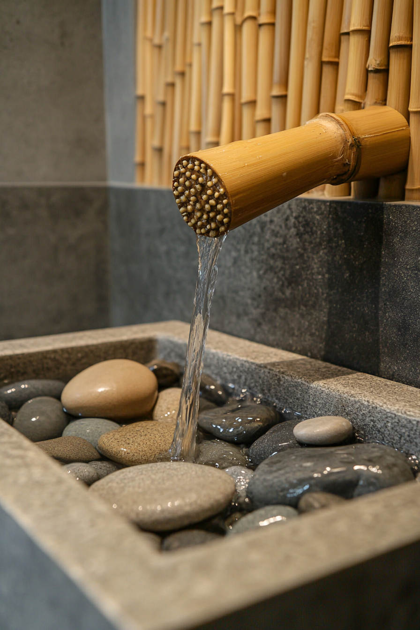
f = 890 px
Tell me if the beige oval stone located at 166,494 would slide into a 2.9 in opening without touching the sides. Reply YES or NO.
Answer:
NO
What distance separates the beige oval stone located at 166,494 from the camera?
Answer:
27.9 in
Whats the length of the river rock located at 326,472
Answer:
5.2 in
